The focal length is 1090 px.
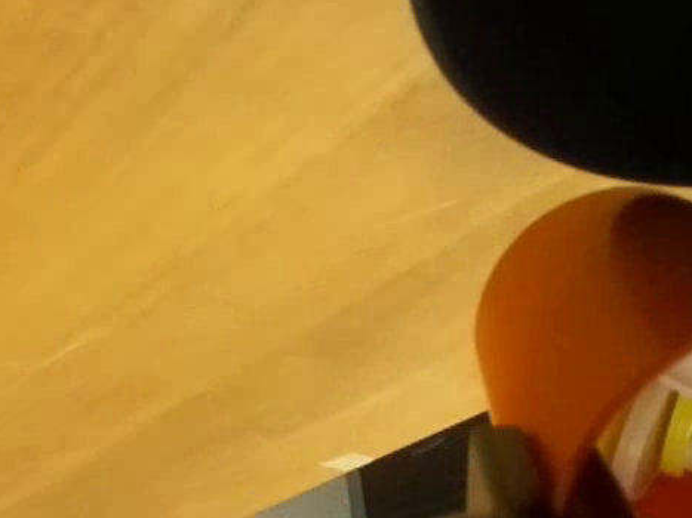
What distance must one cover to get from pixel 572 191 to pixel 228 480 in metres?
0.315

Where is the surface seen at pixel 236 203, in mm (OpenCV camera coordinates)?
(-33, -16, 327)

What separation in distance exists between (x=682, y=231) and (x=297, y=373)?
29.6cm

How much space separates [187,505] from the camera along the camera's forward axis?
627mm

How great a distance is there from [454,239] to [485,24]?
18.3cm

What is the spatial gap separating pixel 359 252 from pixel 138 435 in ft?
0.629

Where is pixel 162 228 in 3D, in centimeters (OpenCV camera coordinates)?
(-5.6, -0.9, 33.5)

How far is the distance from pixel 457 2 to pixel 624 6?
0.047 meters

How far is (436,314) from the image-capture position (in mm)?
422

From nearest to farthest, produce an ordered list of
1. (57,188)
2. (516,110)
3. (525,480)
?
(525,480) < (516,110) < (57,188)

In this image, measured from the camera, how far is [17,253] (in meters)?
0.335

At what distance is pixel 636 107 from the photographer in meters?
0.212

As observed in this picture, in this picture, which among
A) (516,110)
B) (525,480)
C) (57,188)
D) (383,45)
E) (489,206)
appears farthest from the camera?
(489,206)

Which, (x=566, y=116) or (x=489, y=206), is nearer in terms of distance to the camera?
(x=566, y=116)

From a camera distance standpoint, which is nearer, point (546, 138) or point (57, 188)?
point (546, 138)

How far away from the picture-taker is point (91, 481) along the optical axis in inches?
21.98

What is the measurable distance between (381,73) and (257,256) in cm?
9.8

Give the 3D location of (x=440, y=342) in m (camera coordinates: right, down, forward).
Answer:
(0.039, 0.035, 0.449)

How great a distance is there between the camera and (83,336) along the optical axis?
39.7cm

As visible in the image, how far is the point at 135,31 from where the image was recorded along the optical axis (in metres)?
0.255

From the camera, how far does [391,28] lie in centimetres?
26.8

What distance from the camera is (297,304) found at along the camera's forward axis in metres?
0.396

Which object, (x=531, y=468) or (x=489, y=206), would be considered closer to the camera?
(x=531, y=468)
